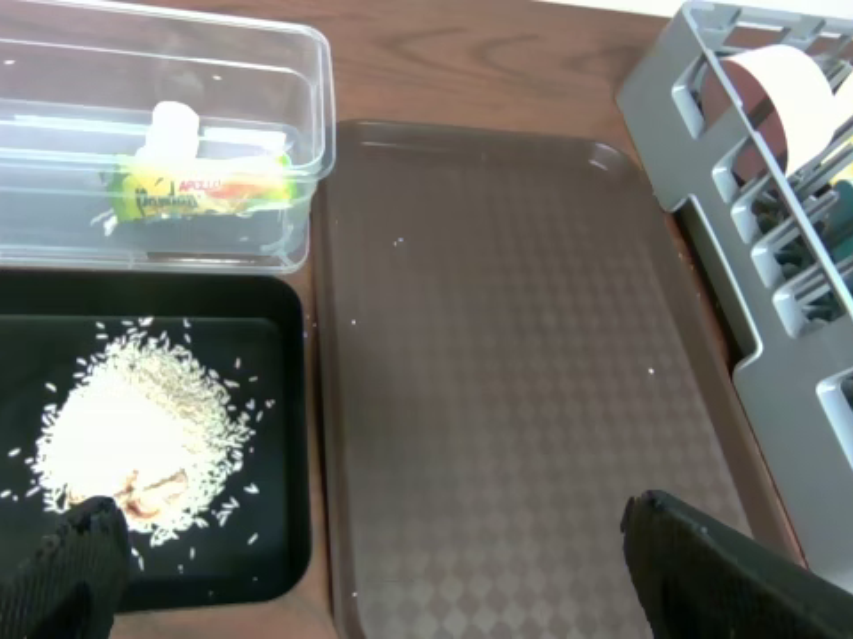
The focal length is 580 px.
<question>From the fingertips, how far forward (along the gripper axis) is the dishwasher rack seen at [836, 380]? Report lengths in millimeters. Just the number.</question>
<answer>246</answer>
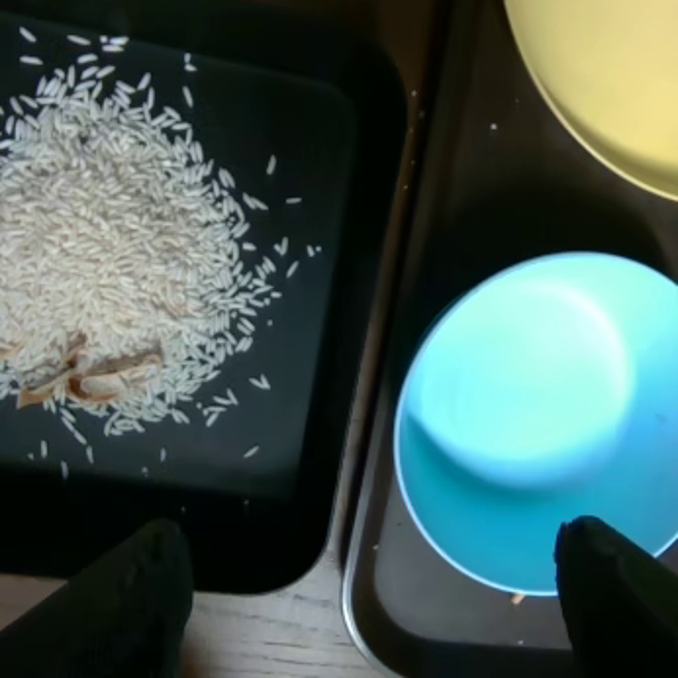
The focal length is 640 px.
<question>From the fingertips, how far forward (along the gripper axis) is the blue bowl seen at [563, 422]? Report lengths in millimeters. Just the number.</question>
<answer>148</answer>
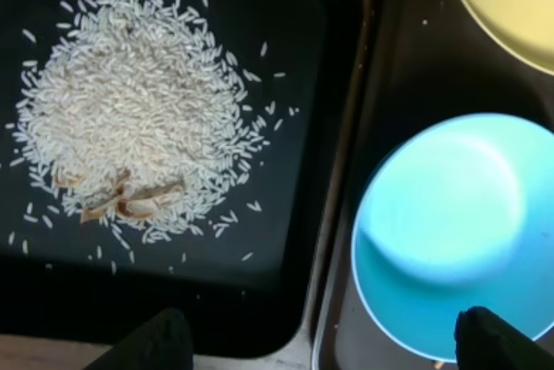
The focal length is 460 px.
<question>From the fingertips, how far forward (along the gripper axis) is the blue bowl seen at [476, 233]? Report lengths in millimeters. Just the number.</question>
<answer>148</answer>
